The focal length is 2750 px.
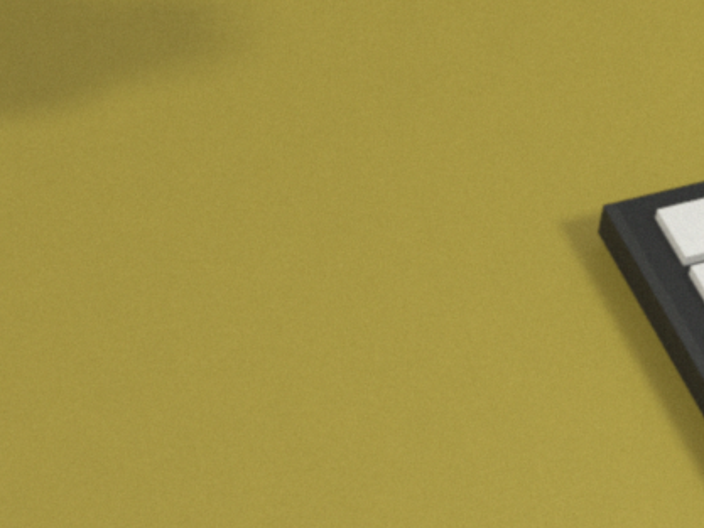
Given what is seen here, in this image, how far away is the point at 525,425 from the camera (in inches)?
25.00

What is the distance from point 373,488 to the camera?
620 millimetres

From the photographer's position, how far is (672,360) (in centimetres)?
64.7

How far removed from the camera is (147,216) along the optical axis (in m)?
0.671

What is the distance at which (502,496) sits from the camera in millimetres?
621

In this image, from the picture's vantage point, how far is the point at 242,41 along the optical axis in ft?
2.343

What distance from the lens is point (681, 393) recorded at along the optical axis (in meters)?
0.645
